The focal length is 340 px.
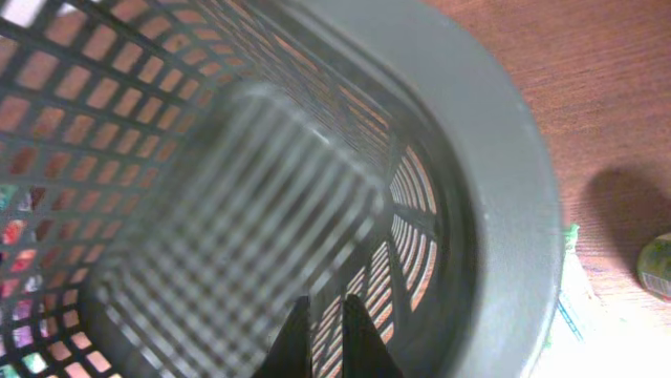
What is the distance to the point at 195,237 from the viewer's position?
379 mm

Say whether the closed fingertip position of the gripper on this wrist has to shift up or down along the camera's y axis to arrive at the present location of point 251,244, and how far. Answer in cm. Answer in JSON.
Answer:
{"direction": "down", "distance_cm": 2.5}

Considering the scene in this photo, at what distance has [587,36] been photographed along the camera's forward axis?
317 millimetres

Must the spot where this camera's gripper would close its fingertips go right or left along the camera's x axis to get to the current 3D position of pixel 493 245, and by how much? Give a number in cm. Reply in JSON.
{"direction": "right", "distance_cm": 3.6}

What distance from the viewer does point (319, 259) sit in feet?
1.140

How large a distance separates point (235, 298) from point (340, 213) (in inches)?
5.86

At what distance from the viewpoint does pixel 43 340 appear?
1.162ft

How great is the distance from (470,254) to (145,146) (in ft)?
1.148

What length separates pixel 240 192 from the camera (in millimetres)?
367

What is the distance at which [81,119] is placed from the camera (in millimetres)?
270

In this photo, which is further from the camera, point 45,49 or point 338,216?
point 338,216

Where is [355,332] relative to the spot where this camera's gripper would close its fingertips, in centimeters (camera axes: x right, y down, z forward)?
(0.5, -0.4, -2.2)

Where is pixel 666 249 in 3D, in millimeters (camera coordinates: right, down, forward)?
(276, 51, 279)

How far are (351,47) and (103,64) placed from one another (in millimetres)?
256

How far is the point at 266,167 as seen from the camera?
1.184ft

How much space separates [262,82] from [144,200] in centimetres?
19.1

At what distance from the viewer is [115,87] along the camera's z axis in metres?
0.277

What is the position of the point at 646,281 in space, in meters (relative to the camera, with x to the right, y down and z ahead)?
(0.271, 0.081, 0.291)

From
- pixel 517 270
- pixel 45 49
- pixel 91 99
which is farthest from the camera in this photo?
pixel 91 99

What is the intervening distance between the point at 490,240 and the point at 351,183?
0.267 meters

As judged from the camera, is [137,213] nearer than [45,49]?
No

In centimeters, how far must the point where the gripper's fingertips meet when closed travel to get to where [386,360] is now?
3.5

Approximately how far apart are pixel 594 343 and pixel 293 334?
321mm

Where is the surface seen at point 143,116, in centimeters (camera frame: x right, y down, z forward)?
(-17.8, -6.7, 31.8)

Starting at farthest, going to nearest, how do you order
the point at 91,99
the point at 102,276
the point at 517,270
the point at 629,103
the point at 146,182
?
the point at 102,276 → the point at 146,182 → the point at 629,103 → the point at 91,99 → the point at 517,270

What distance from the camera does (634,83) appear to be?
308mm

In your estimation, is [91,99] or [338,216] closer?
[91,99]
